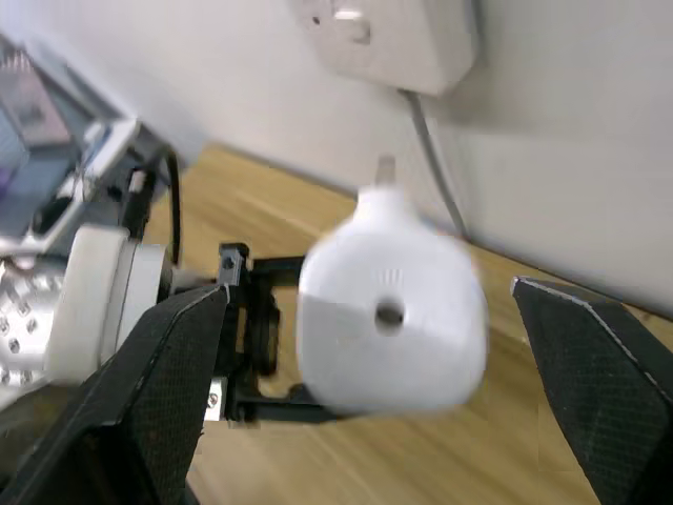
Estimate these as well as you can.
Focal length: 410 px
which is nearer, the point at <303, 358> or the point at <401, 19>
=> That would be the point at <303, 358>.
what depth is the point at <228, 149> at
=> About 23.6 inches.
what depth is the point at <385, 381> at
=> It's 4.2 inches away.
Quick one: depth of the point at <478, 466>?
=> Estimated at 9.4 inches.
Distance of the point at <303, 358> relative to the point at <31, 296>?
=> The distance is about 4.2 inches.
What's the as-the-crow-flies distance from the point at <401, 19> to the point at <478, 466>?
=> roughly 9.4 inches
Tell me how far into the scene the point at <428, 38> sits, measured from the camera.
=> 6.4 inches from the camera.
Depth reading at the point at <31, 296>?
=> Approximately 5.7 inches.
